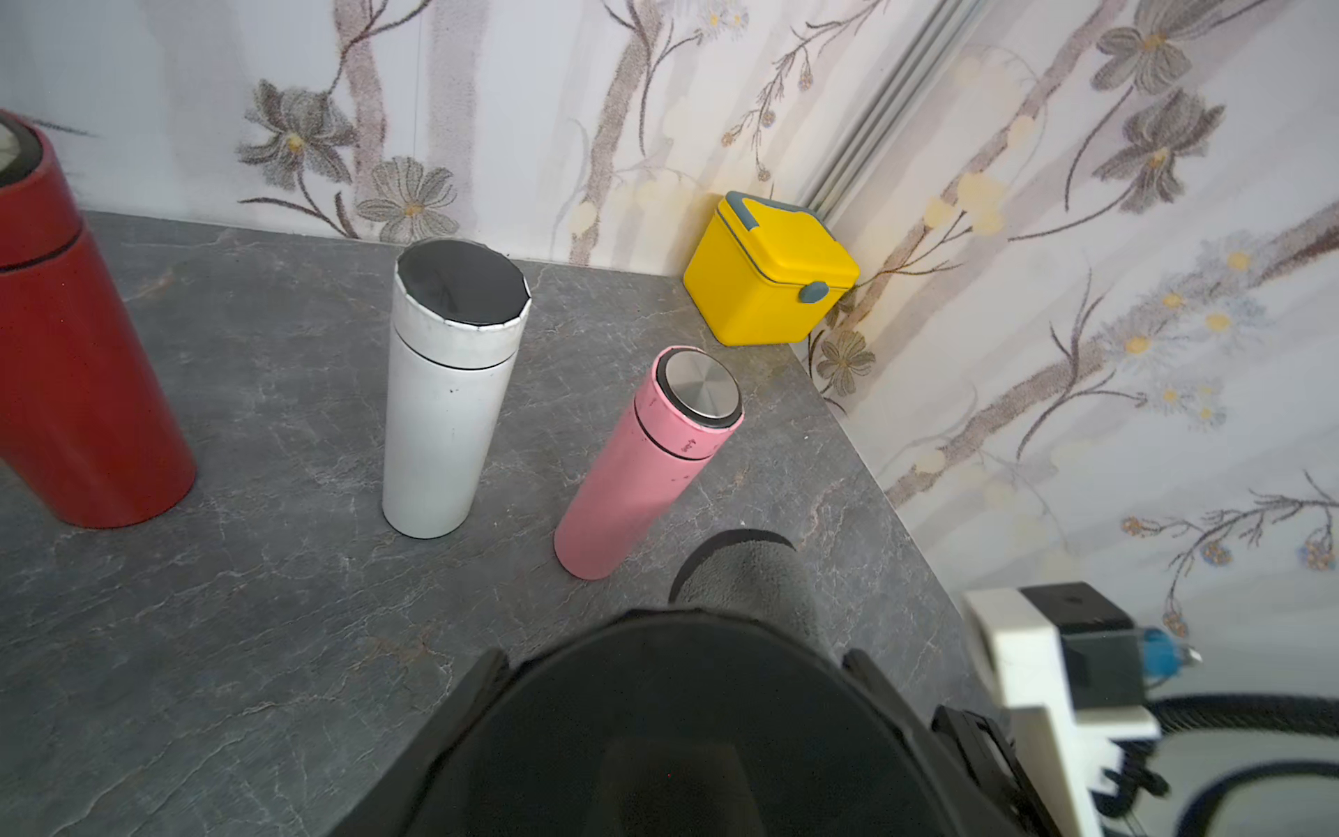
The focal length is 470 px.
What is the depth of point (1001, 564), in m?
0.645
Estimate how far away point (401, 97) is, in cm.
45.6
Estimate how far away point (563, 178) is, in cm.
59.1
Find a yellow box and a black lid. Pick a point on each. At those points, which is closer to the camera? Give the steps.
Yellow box: at (769, 274), depth ~ 62.3 cm
Black lid: at (462, 280), depth ~ 23.4 cm
Comparison: 23.4 < 62.3
Closer: black lid
